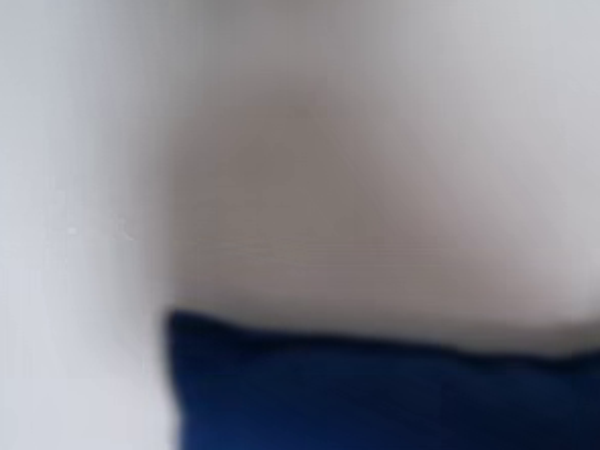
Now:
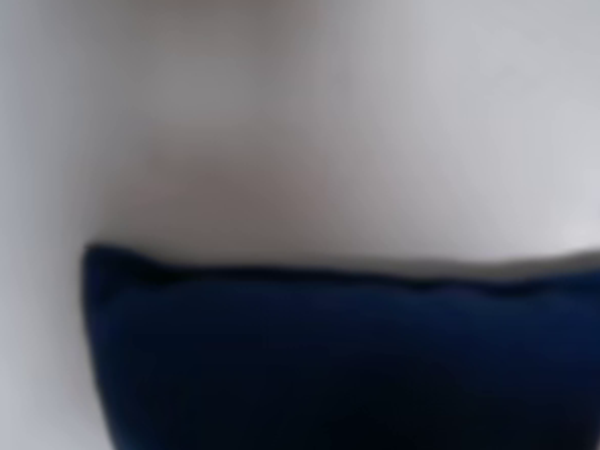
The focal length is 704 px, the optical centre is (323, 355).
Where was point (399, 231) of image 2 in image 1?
out of view
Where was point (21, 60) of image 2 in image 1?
out of view
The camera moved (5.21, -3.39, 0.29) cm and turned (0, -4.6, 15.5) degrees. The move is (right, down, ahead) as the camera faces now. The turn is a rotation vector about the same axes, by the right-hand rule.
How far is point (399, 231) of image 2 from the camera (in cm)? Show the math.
Same point in image 1: out of view, so can't triangulate
Depth by eye ≈ 15.2 cm
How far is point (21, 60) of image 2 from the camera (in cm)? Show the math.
Same point in image 1: out of view, so can't triangulate
Depth by eye ≈ 14.6 cm
